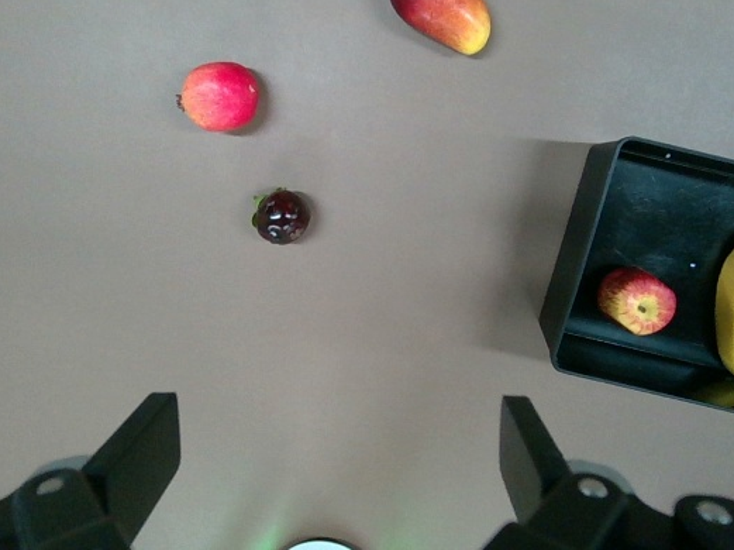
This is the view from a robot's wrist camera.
The distance separating the dark red fruit from the fingertips is 44.3 cm.
